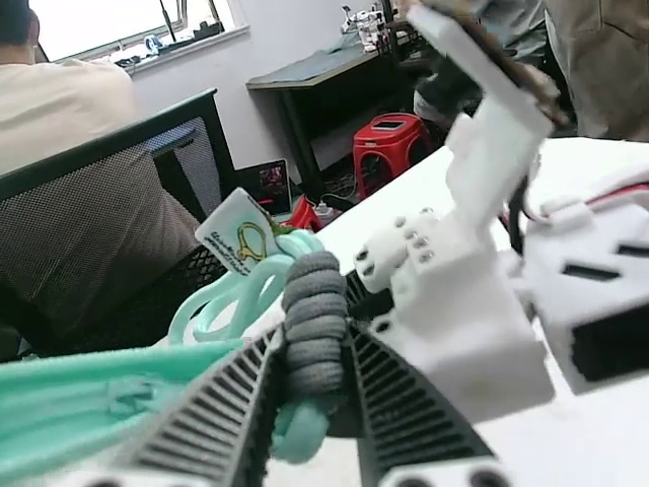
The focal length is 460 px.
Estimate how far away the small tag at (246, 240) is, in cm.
15.6
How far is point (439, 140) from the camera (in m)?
2.10
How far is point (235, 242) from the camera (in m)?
0.16
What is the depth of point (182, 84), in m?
2.21
